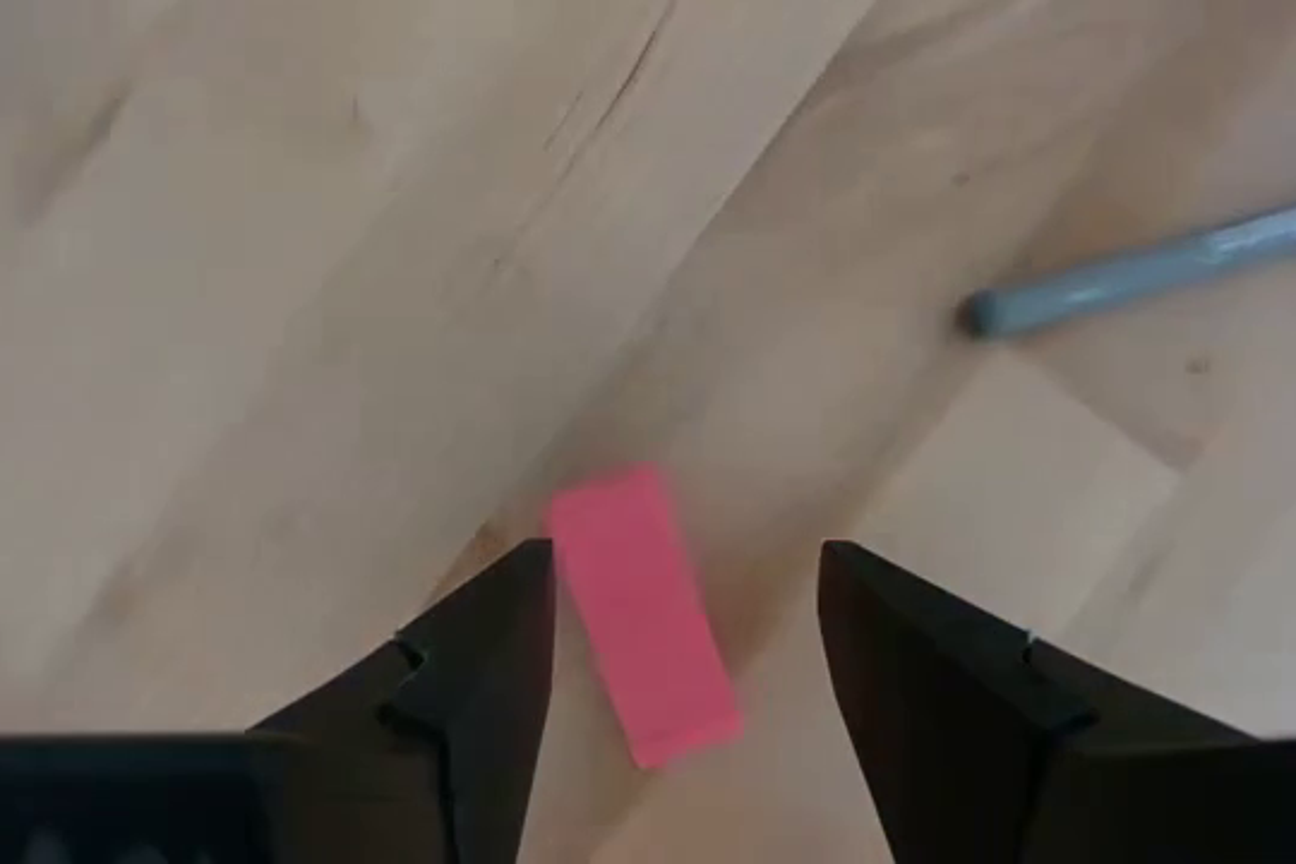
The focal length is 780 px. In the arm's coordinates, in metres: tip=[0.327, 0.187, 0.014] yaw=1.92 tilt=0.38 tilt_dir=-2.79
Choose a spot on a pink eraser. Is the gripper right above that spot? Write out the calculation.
Pink eraser: pixel (642, 615)
Where the gripper would land: (684, 551)
Offset right in the picture ≈ -0.007 m
Offset up in the picture ≈ -0.011 m
Picture right, in the arm's axes = (cos(yaw), sin(yaw)) = (cos(1.92), sin(1.92)) = (-0.342, 0.940)
Picture up, in the arm's axes = (-sin(yaw), cos(yaw)) = (-0.940, -0.342)
Move = offset right × picture right + offset up × picture up = -0.007 × (-0.342, 0.940) + (-0.011) × (-0.940, -0.342) = (0.013, -0.003) m
Goal = tip + move = (0.327, 0.187) + (0.013, -0.003) = (0.340, 0.184) m
Length of the move = √(0.013² + (-0.003)²) = 0.013 m
Lined up (within 0.02 m)? 0.013 < 0.02, so yes
